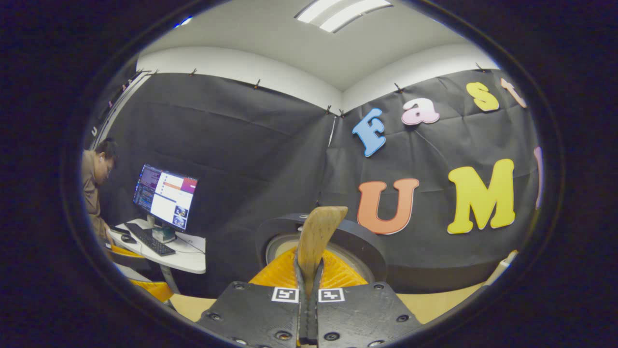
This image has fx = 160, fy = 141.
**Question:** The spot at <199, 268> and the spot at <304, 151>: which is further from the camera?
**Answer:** the spot at <304, 151>

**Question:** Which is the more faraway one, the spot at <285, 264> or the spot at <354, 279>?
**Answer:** the spot at <285, 264>

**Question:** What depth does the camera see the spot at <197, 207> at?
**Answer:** roughly 94.1cm

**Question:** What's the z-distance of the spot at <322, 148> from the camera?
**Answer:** roughly 131.2cm

